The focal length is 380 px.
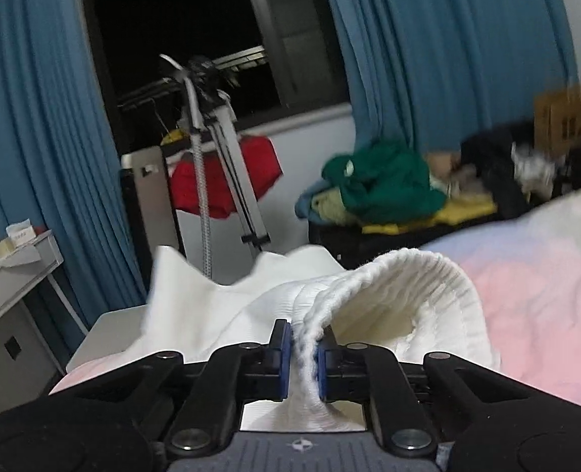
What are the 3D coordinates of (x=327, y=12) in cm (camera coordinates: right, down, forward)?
(17.5, -112.5, 166.4)

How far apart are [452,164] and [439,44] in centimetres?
62.5

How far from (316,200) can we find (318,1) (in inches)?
41.21

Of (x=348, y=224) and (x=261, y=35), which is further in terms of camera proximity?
(x=261, y=35)

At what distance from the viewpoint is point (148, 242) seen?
0.965 m

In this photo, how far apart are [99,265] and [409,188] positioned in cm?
147.5

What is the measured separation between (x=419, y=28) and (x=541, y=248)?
4.891 feet

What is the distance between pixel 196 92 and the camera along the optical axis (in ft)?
3.655

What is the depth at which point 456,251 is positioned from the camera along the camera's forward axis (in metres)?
0.497

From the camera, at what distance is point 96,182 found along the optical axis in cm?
162.4

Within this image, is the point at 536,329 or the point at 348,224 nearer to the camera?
the point at 536,329

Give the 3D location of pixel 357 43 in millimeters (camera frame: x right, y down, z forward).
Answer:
(287, -843, 1489)

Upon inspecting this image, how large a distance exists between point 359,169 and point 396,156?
16.7cm

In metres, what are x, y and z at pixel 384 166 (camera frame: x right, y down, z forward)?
(0.347, -0.259, 1.363)

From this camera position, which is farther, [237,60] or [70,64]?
[237,60]

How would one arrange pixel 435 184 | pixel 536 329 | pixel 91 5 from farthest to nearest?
pixel 91 5, pixel 435 184, pixel 536 329

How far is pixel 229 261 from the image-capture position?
1.754m

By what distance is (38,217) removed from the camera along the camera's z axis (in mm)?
1635

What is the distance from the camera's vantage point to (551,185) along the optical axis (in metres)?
1.125

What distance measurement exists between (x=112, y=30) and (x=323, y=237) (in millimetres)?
1620

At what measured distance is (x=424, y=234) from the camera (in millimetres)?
1169

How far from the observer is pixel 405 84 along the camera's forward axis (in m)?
1.604

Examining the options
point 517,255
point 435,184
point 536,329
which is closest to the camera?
point 536,329
